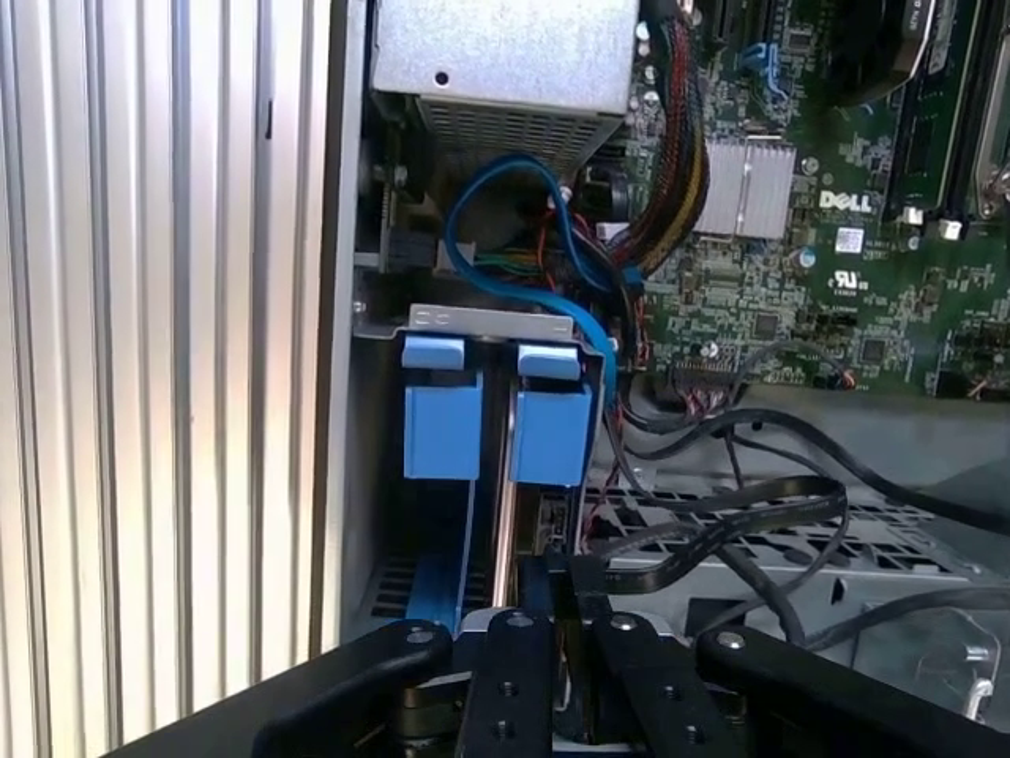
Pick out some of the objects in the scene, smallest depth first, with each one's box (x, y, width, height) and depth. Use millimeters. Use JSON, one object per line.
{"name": "silver heat sink", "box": [371, 0, 268, 178], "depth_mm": 149}
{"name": "black cable", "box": [806, 586, 204, 66], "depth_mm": 214}
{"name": "multicolored wire bundle", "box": [609, 9, 101, 269], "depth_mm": 234}
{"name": "black cooling fan", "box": [829, 0, 108, 107], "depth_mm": 235}
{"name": "blue cable", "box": [740, 43, 47, 56], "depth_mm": 274}
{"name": "silver heat sink", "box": [694, 139, 103, 101], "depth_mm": 286}
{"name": "black cable", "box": [619, 379, 79, 55], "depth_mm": 307}
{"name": "black cable", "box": [729, 340, 118, 66], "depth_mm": 308}
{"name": "green motherboard", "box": [619, 0, 391, 401], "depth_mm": 310}

